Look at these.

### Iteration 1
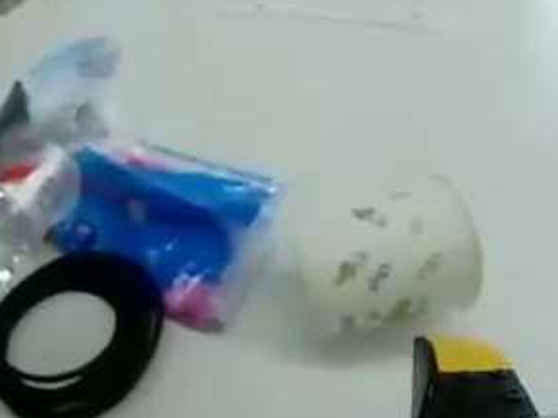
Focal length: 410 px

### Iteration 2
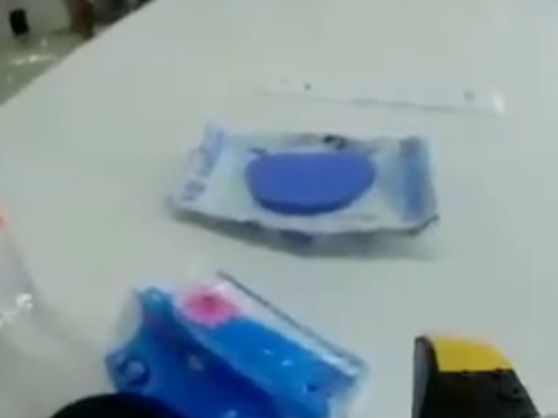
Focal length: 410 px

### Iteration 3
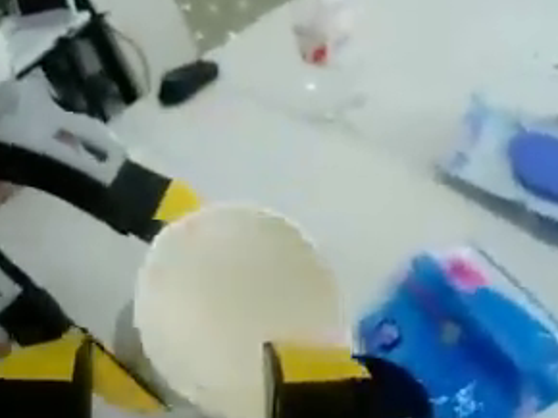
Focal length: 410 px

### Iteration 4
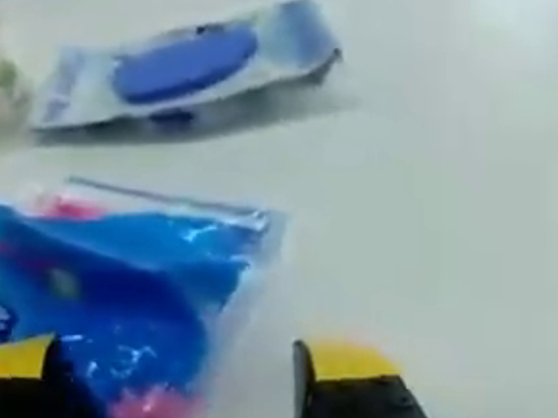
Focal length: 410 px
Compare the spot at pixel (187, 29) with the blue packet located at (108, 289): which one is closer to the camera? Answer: the blue packet located at (108, 289)
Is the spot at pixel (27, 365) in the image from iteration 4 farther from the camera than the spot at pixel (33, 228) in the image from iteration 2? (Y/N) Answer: N
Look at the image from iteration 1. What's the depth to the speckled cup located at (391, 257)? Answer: 17 centimetres
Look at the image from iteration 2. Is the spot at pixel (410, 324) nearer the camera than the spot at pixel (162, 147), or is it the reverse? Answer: the spot at pixel (410, 324)
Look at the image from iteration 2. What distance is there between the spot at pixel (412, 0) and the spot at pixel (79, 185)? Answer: 69 centimetres
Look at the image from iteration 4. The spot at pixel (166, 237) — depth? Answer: 14 centimetres
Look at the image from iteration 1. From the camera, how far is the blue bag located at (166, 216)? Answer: 24 centimetres
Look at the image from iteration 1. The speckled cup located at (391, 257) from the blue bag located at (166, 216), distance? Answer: 13 centimetres
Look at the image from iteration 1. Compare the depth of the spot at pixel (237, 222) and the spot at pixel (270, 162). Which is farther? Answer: the spot at pixel (270, 162)
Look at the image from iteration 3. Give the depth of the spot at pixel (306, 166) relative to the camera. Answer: 38 centimetres
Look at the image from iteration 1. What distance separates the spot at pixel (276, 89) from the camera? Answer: 35 centimetres
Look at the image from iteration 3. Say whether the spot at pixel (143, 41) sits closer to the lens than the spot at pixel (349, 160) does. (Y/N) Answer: N
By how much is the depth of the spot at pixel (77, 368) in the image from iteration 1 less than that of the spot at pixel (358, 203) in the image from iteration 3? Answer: 15 centimetres
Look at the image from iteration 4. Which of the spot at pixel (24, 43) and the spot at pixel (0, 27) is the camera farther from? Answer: the spot at pixel (0, 27)
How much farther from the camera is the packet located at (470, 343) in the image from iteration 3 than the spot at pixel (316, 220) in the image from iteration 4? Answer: 3 centimetres
